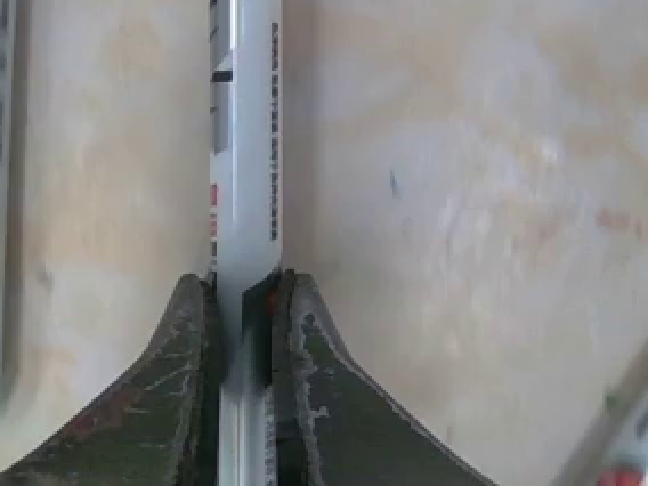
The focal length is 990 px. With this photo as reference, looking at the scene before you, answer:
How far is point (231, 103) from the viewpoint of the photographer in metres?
0.133

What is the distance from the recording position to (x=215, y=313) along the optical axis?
4.86 inches

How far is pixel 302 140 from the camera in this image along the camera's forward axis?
0.484 ft

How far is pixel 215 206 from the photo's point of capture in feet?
0.454

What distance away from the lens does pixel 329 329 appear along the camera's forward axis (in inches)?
4.77

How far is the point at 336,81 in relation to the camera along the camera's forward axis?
5.72 inches

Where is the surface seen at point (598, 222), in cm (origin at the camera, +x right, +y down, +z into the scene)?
(4.2, -0.3, 15.4)

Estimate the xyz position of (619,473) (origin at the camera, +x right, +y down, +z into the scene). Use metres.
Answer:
(0.045, 0.035, 0.157)

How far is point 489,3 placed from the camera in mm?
143

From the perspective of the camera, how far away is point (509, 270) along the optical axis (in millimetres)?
155

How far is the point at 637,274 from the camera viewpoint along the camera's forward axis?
0.513ft

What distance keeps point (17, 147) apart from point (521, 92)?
0.076 meters

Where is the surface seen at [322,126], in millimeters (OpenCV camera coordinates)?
(0, -18, 147)
